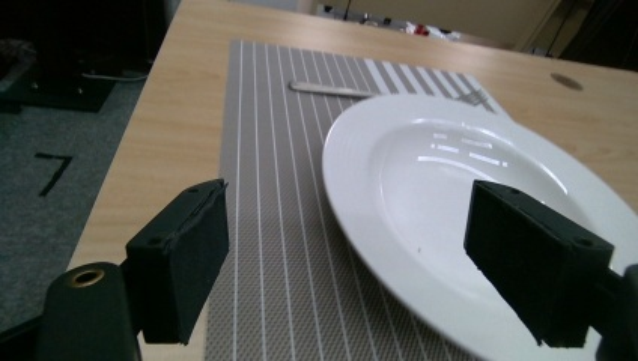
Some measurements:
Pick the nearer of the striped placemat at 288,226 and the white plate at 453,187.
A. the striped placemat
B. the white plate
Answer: A. the striped placemat
